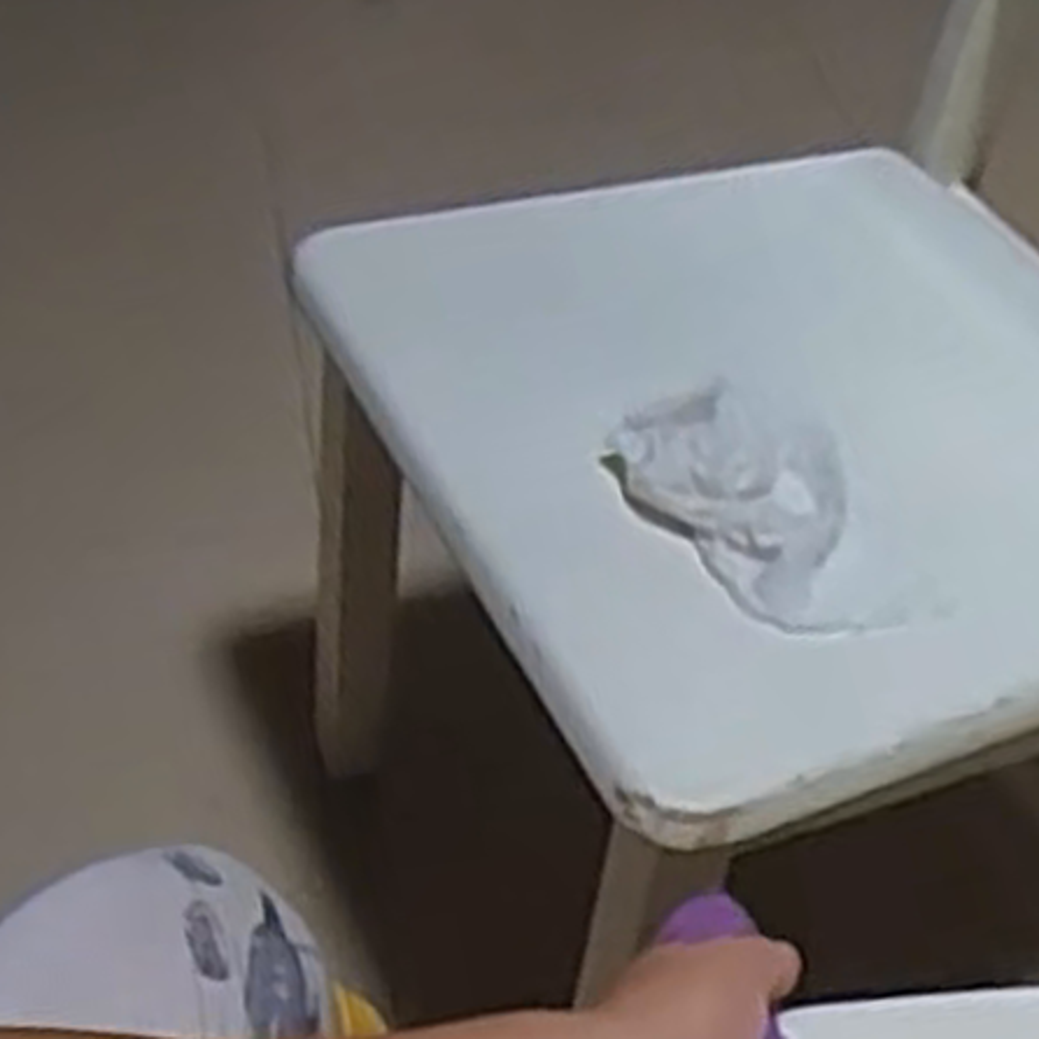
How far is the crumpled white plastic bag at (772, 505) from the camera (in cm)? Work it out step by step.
Edges: (656, 399), (899, 624)
True size ≈ 15.2 cm
Apparent size = sqrt((899 - 656)^2 + (624 - 399)^2) = 331 px
Focal length ≈ 1860 px
Depth = focal length * true size / apparent size = 1860 * 15.2 / 331 = 85.4 cm
